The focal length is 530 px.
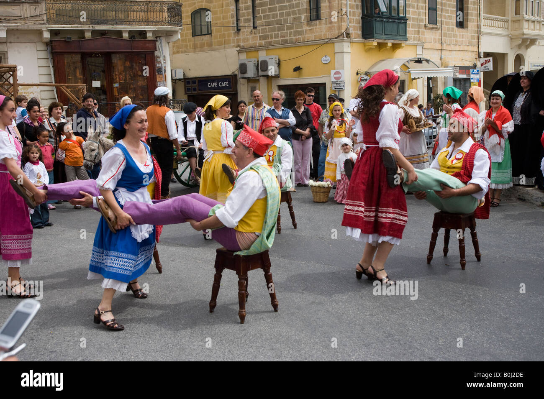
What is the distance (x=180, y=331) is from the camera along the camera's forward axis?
429 cm

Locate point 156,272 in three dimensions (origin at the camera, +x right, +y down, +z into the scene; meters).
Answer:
(-1.28, 0.81, 5.93)

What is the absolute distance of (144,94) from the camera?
23641 mm

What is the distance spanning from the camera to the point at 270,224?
4336 millimetres

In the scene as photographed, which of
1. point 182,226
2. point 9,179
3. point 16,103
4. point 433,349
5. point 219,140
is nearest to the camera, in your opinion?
point 433,349

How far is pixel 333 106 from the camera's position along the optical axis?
10.5m

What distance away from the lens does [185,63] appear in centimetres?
2916

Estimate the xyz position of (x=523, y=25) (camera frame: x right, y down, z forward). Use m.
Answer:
(14.62, -10.14, 31.11)

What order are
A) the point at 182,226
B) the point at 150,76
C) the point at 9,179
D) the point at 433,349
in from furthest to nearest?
the point at 150,76
the point at 182,226
the point at 9,179
the point at 433,349

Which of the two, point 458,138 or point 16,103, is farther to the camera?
point 16,103

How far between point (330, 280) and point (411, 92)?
441 cm

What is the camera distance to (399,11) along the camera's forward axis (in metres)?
25.1

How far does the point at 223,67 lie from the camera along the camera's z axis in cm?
2758

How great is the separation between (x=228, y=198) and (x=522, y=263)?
11.8ft

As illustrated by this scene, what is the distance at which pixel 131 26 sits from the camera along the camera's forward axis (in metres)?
22.7

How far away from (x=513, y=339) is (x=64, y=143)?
27.8 ft

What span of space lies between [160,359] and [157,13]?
22.1m

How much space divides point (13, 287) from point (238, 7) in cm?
2358

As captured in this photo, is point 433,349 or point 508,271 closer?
point 433,349

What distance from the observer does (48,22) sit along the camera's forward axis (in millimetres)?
20891

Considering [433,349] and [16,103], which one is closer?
[433,349]

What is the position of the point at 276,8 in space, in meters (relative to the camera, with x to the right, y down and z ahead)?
(0.20, -8.85, 24.72)

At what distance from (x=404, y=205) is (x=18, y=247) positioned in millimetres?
3704
